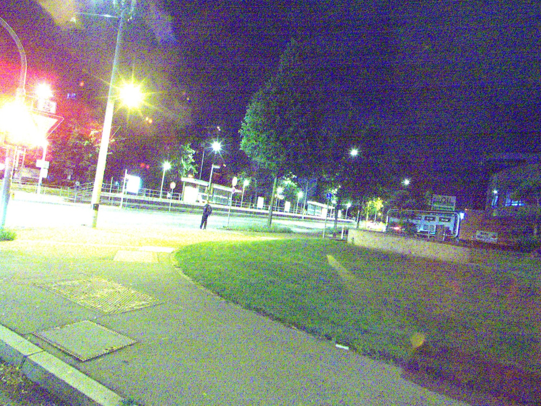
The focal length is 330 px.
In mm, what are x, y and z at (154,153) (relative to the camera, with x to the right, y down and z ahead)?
(-18848, -7675, 53810)

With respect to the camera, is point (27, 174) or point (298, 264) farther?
point (27, 174)

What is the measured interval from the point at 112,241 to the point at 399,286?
8.16m

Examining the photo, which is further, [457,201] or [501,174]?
[457,201]

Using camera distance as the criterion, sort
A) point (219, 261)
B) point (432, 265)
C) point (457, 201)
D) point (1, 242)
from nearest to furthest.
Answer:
point (432, 265) → point (219, 261) → point (1, 242) → point (457, 201)

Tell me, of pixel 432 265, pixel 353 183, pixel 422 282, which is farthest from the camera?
pixel 353 183

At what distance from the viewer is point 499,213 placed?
165 ft

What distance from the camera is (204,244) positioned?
10.7 metres

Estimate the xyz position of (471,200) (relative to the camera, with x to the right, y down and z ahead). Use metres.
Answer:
(34.31, -0.32, 57.72)

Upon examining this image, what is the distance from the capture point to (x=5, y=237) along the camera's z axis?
820 cm

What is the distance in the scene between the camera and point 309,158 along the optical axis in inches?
927

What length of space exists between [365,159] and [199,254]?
102 feet

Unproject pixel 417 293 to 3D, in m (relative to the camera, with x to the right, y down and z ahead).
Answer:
(2.34, 1.40, 5.36)

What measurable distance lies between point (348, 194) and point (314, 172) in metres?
13.2

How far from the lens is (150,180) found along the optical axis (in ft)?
183

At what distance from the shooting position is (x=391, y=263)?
659 cm

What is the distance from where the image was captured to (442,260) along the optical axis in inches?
273

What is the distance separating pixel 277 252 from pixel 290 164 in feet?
52.2

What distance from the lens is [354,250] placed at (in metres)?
7.45

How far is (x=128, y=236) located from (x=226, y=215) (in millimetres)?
30693

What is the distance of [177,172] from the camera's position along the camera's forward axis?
5528 centimetres

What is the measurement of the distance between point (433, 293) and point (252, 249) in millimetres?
4555
